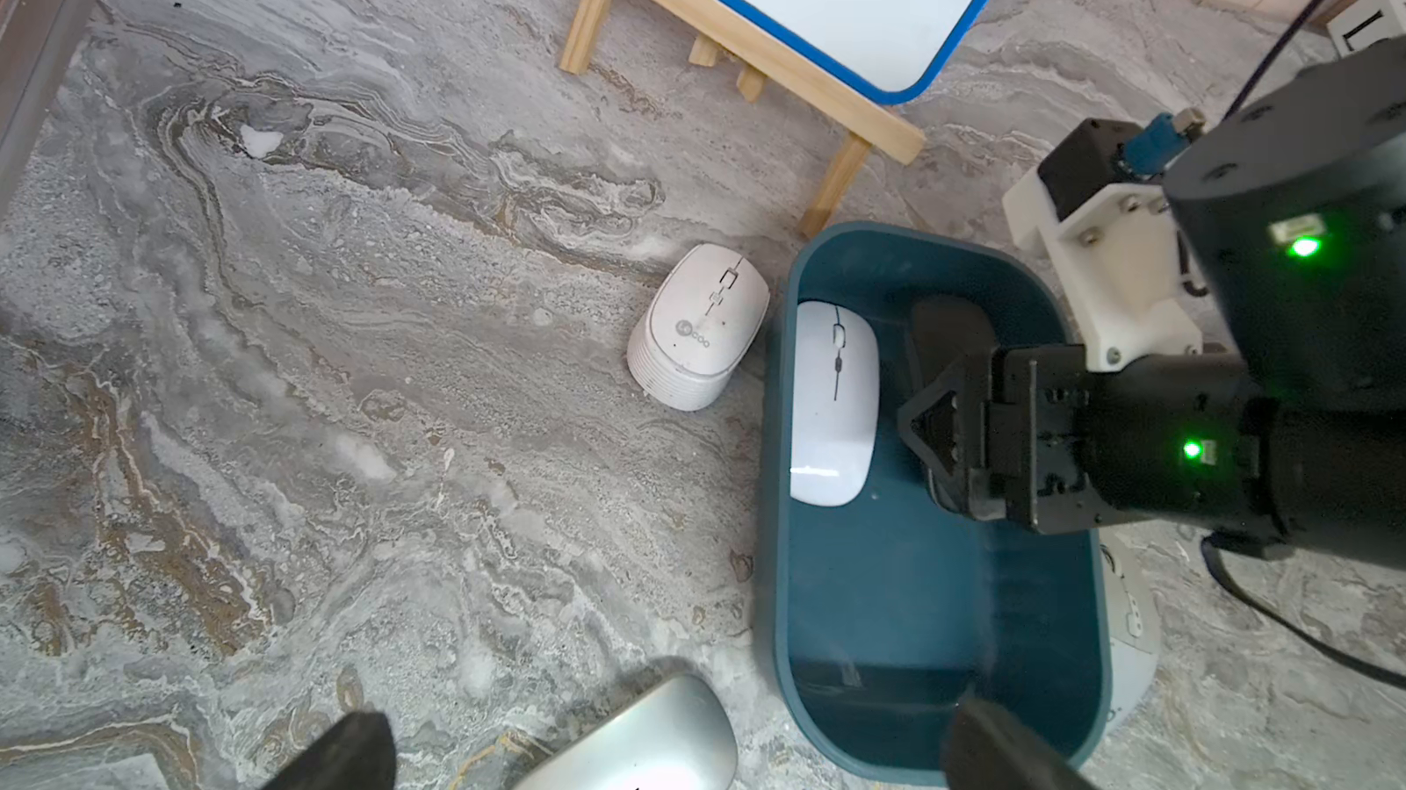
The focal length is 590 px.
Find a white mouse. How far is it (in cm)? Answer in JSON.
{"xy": [834, 400], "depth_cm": 30.9}
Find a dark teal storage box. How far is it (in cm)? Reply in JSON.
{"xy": [916, 606], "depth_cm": 32.0}
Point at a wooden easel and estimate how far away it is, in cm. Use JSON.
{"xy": [728, 35], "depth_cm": 29.7}
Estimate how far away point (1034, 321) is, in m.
0.318
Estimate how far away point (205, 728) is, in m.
0.250
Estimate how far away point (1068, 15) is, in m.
0.475
